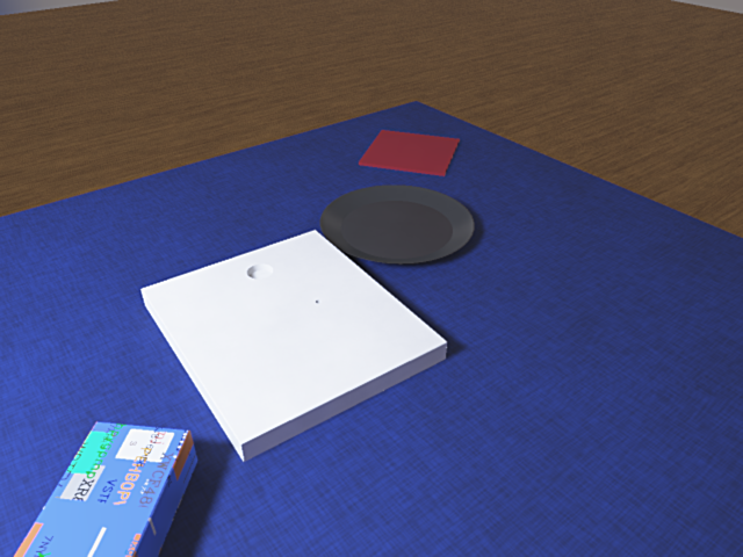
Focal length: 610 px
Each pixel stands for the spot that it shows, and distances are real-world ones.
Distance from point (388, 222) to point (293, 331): 19.0 cm
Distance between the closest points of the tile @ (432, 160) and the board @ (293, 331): 17.2 cm
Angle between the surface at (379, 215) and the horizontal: 0°
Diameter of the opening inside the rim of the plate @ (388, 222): 14.2 cm
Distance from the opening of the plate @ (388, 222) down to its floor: 0.8 cm
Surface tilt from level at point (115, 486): 0°
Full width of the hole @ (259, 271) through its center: 2.1 cm
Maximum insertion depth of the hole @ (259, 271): 0.7 cm
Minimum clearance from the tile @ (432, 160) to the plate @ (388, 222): 5.3 cm
